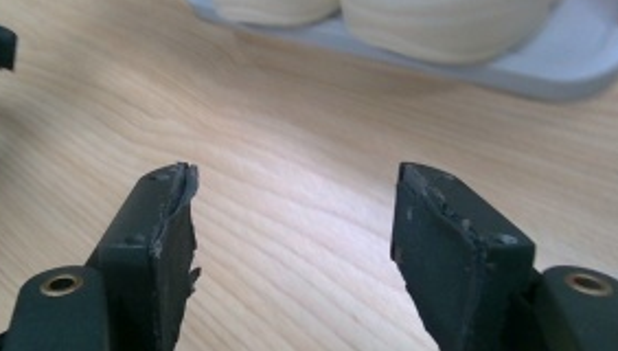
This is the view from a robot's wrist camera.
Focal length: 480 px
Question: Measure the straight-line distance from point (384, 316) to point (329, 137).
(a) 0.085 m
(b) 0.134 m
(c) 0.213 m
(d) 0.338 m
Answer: a

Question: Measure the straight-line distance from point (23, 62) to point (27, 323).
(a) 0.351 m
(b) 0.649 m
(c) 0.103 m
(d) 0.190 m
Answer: a

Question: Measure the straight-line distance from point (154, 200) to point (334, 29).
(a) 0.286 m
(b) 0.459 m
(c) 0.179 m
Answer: c

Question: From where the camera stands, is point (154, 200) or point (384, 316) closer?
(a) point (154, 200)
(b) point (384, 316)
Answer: a

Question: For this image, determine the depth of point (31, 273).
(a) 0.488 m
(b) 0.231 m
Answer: b

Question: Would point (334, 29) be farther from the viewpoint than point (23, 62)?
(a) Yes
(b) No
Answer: b

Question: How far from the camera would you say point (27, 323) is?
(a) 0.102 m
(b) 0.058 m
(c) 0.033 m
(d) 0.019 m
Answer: b

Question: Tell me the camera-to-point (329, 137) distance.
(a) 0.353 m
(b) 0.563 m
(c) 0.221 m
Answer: c

